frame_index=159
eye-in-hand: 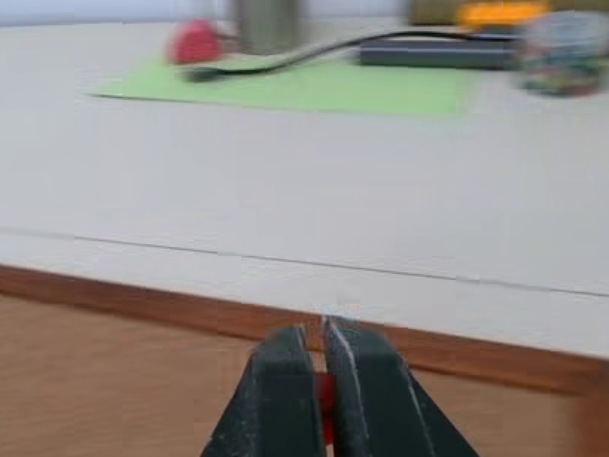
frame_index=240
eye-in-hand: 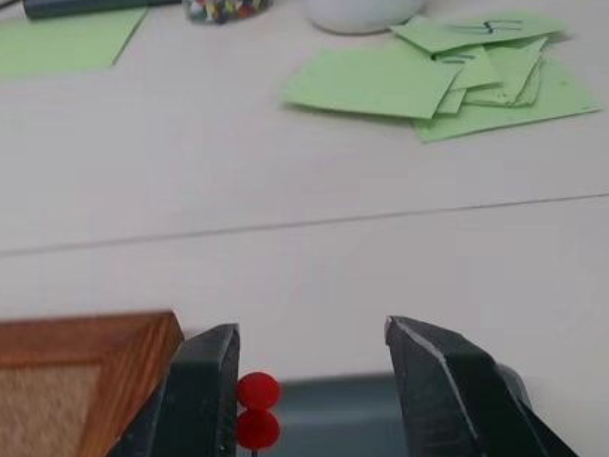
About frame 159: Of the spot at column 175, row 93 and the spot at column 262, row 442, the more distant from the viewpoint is the spot at column 175, row 93.
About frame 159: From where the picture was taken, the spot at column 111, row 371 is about 21.1 centimetres away.
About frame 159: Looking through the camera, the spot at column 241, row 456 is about 6.3 centimetres away.
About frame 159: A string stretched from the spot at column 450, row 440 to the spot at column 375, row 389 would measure 1.0 centimetres.
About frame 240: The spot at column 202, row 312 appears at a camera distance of 19.9 centimetres.
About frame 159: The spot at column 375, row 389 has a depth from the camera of 7.2 centimetres.
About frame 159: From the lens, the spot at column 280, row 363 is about 7.7 centimetres away.
